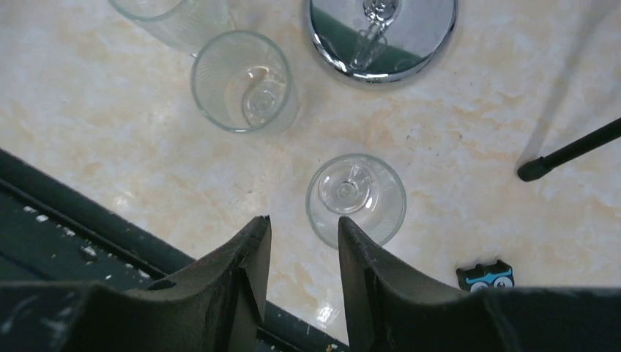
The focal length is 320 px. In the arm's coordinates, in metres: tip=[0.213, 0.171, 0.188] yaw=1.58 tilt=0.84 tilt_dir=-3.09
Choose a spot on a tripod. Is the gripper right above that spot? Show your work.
Tripod: pixel (533, 170)
Spot straight below the gripper: (312, 193)
Gap right in the image ≈ 0.210 m
Gap up in the image ≈ 0.025 m
Image right, in the arm's axes = (cos(yaw), sin(yaw)) = (cos(1.58), sin(1.58)) = (-0.009, 1.000)
Image up, in the arm's axes = (-sin(yaw), cos(yaw)) = (-1.000, -0.009)
Move = gap right × image right + gap up × image up = 0.210 × (-0.009, 1.000) + 0.025 × (-1.000, -0.009) = (-0.027, 0.210) m
Target = tip + move = (0.213, 0.171) + (-0.027, 0.210) = (0.186, 0.381) m
Length of the move = √((-0.027)² + 0.210²) = 0.212 m
Lined up (within 0.02 m)? 0.212 ≥ 0.02, so no
